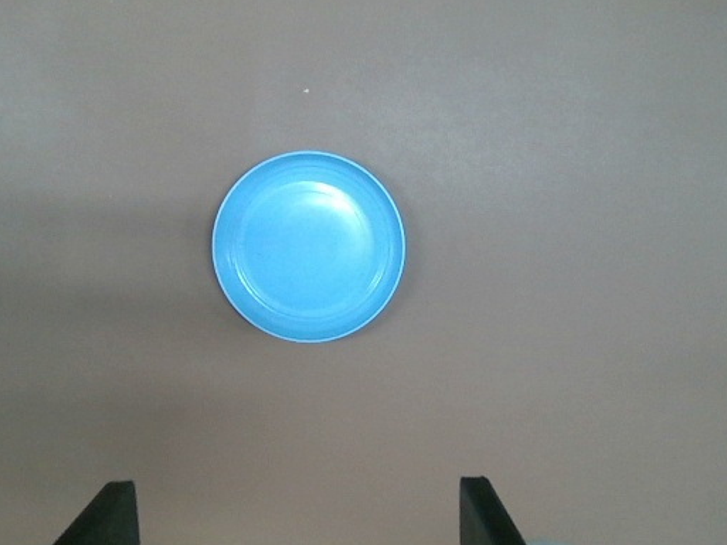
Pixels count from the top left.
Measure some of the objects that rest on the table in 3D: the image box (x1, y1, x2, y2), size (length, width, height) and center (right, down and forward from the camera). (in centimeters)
1. blue plate: [213, 151, 405, 343], [19.3, 19.1, 1.9], [-5.6, -2.6, 57.3] cm

